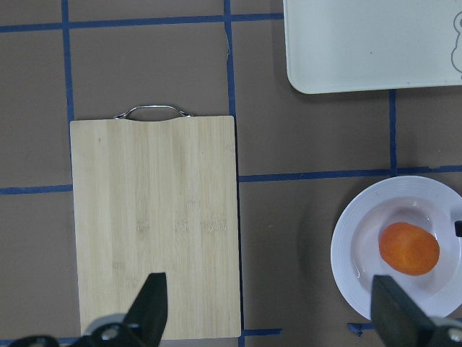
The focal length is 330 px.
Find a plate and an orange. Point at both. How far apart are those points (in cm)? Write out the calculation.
Plate: pixel (421, 202), depth: about 48.9 cm
Orange: pixel (408, 247), depth: about 44.7 cm
Offset across the image: about 7.0 cm
Depth offset = 48.9 - 44.7 = 4.2 cm
Total distance = sqrt(offset across the image^2 + depth offset^2) = sqrt(7.0^2 + 4.2^2) = 8.2 cm
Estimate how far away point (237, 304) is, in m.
0.509
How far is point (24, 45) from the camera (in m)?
0.493
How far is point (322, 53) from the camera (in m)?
0.494
